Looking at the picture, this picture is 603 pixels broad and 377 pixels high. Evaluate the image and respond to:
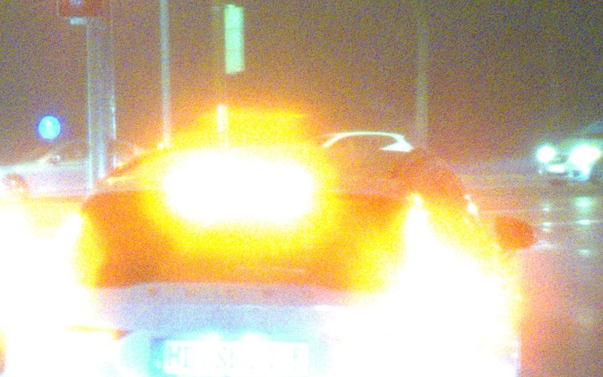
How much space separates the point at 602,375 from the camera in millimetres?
11498

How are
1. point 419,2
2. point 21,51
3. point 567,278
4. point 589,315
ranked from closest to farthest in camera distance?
point 589,315
point 567,278
point 419,2
point 21,51

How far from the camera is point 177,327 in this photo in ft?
19.6

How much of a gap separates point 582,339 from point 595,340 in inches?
9.5

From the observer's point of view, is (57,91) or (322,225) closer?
(322,225)

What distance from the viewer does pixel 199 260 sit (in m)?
6.38

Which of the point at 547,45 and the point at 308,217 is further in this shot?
the point at 547,45

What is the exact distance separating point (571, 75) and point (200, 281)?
6119 cm

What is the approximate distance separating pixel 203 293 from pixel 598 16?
2366 inches

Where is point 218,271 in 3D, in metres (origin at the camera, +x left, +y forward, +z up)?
(0.28, 6.27, -0.28)

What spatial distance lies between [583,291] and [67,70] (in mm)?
35868

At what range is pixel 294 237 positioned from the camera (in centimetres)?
606

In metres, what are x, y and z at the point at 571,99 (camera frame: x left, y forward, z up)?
(-9.60, 66.47, 3.14)

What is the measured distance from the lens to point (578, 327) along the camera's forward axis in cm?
1407

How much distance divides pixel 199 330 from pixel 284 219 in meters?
0.45

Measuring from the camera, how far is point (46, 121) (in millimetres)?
51207

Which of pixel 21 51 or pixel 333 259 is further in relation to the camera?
pixel 21 51

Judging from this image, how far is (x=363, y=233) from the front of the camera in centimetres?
605

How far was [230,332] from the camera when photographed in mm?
5961

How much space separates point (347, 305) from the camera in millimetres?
5952

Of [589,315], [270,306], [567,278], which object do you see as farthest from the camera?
[567,278]

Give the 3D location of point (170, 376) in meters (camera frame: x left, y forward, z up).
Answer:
(0.42, 5.99, -0.60)

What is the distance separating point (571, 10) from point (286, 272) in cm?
6149
